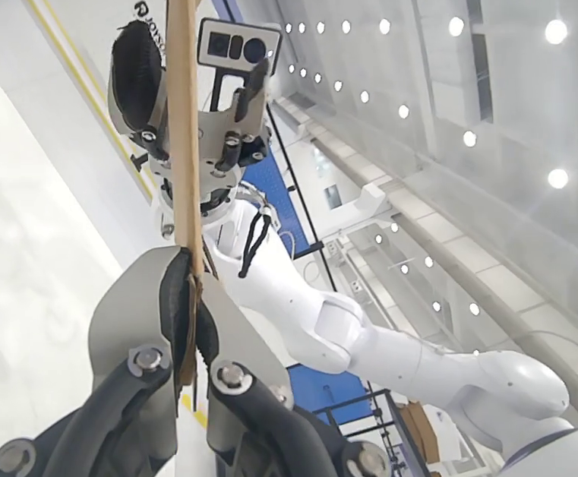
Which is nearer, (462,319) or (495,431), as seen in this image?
(495,431)

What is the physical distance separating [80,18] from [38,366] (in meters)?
2.861

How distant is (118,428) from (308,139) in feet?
22.985

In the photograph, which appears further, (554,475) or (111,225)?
(111,225)

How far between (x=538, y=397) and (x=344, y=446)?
57.8cm

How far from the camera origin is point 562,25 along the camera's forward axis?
360.7 centimetres

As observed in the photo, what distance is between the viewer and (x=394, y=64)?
18.105ft

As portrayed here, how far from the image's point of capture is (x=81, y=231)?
1.701 ft

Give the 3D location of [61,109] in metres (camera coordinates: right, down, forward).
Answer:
(-1.340, -0.796, 1.996)

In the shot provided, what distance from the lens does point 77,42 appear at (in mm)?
2389

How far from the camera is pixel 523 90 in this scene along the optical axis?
4.187m

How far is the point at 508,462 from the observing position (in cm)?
49.7

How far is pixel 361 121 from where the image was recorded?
6.719 meters

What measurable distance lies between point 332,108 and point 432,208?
2.526 meters

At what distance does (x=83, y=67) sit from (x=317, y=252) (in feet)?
8.151

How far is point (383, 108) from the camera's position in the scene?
6.131 meters

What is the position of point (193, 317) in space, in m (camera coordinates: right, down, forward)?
(-0.030, 0.026, 0.114)

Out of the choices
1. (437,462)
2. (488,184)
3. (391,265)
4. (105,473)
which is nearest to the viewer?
(105,473)

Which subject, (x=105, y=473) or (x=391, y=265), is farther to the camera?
(x=391, y=265)

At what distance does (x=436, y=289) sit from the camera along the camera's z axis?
598.6cm

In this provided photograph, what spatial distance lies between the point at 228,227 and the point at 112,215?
2.054m

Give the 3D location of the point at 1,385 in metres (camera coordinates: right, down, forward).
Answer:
(-0.252, 0.130, 0.261)

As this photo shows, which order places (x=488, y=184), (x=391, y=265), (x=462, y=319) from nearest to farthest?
(x=488, y=184) < (x=462, y=319) < (x=391, y=265)
